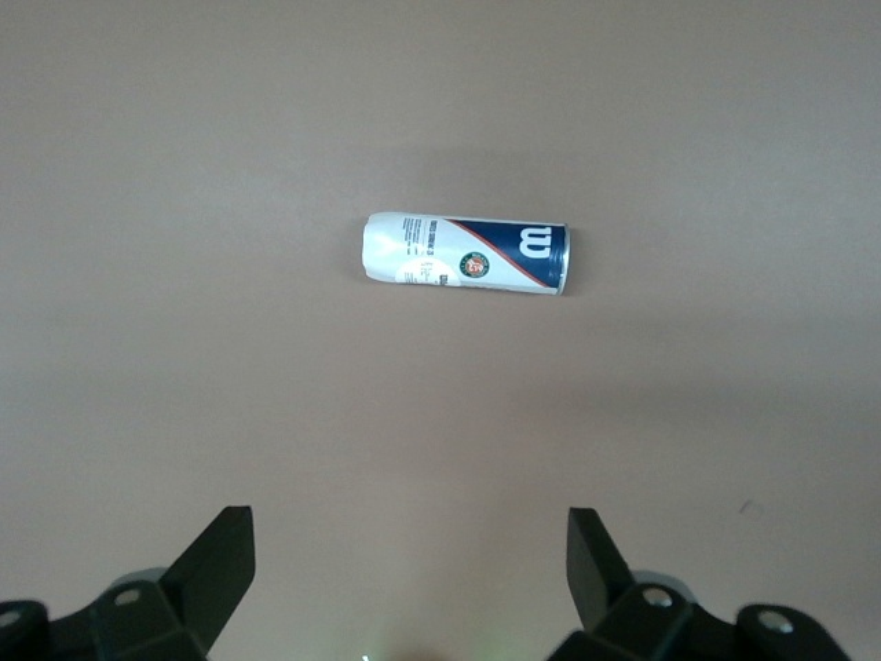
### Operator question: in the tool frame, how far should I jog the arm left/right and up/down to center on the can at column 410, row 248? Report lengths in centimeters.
Left by 2 centimeters; up by 12 centimeters

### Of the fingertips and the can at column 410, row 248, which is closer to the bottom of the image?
The fingertips

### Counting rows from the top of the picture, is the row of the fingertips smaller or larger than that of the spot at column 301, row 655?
Smaller

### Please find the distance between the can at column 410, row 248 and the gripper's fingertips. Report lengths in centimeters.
Around 41 centimeters

